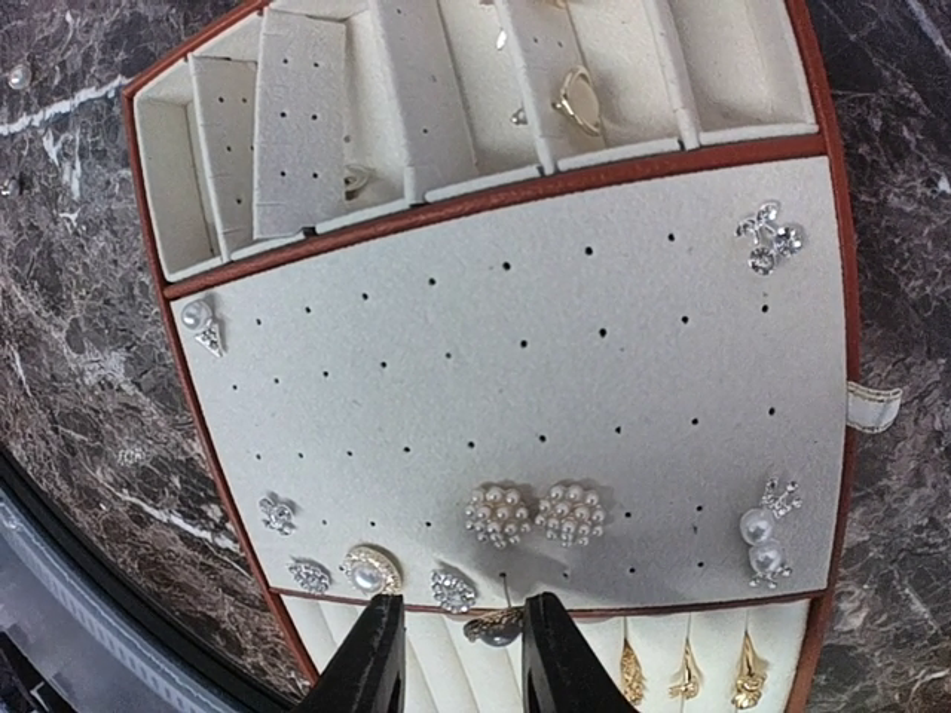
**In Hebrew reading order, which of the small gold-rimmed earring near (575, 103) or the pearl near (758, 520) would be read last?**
the small gold-rimmed earring

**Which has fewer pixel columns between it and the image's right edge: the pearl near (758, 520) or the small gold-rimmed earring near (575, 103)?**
the pearl

